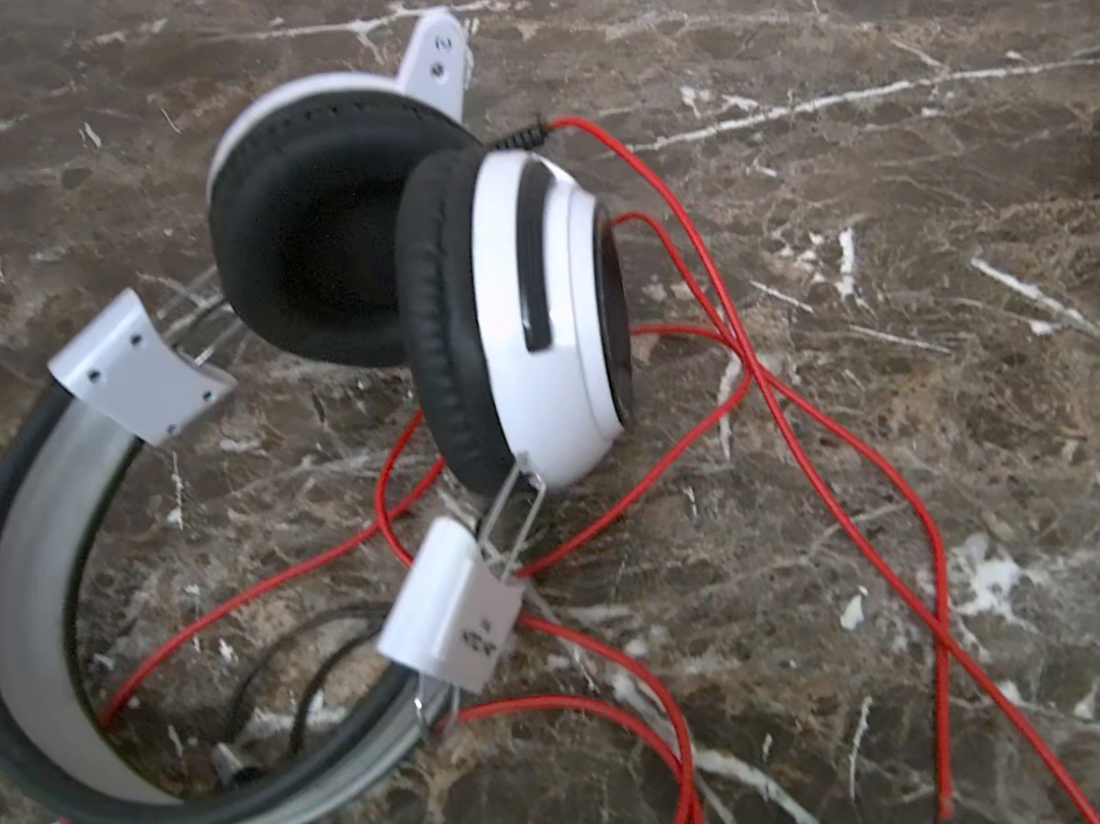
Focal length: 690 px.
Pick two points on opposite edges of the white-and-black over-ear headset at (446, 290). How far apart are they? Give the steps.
Actual size ≈ 14.5 cm
Endpoints: (273, 91), (596, 463)
Size in pixels = sqrt((596 - 273)^2 + (463 - 91)^2) = 493 px
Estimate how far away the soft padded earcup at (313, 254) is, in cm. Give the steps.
Actual size ≈ 8.9 cm
Endpoints: (281, 348), (371, 91)
Size in pixels = sqrt((371 - 281)^2 + (348 - 91)^2) = 272 px
Distance = focal length * actual size / size in pixels = 690 * 8.9 / 272 = 22.6 cm
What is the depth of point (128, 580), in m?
0.24
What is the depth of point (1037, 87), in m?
0.36
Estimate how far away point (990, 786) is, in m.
0.20
